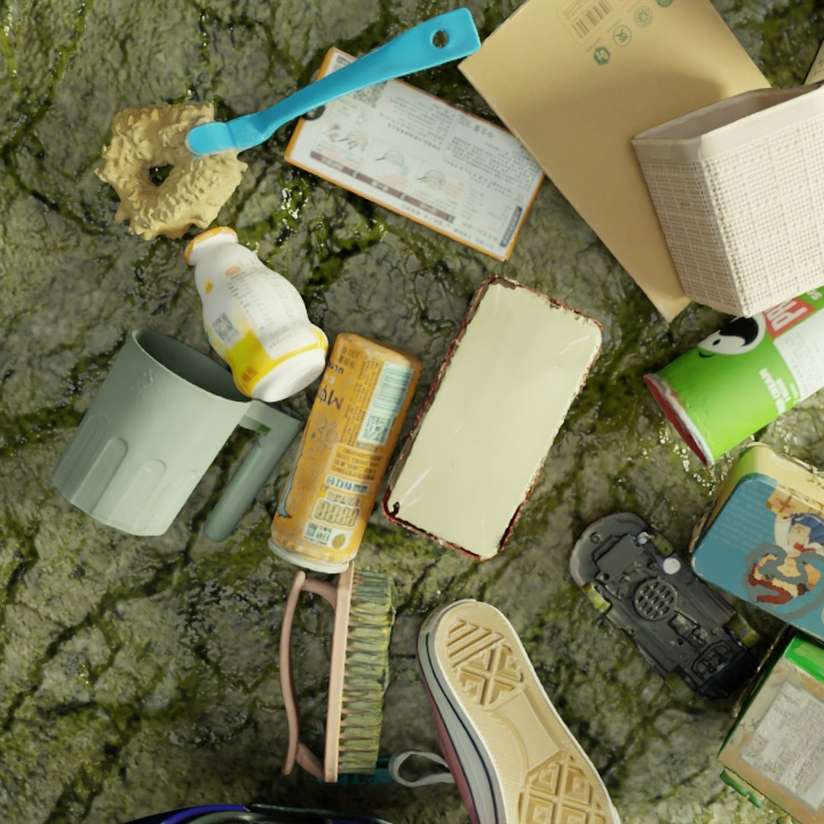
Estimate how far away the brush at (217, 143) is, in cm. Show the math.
Opposite edges: (100, 165), (475, 51)
True size across the view ≈ 23.1 cm
Apparent size = √((475 - 100)² + (165 - 51)²) = 392 px
Focal length ≈ 1050 px
Depth = focal length × true size / apparent size = 1050 × 23.1 / 392 = 61.9 cm
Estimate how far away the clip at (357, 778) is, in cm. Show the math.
Opposite edges: (329, 783), (391, 778)
True size across the view ≈ 4.3 cm
Apparent size = √((391 - 329)² + (783 - 778)²) = 62 px
Depth = focal length × true size / apparent size = 1050 × 4.3 / 62 = 72.8 cm
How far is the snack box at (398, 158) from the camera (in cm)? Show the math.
Opposite edges: (296, 123), (521, 227)
True size across the view ≈ 15.5 cm
Apparent size = √((521 - 296)² + (227 - 123)²) = 248 px
Depth = focal length × true size / apparent size = 1050 × 15.5 / 248 = 65.6 cm
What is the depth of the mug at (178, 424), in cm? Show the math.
Opposite edges: (213, 360), (119, 530)
True size across the view ≈ 12.3 cm
Apparent size = √((213 - 119)² + (530 - 360)²) = 194 px
Depth = focal length × true size / apparent size = 1050 × 12.3 / 194 = 66.6 cm
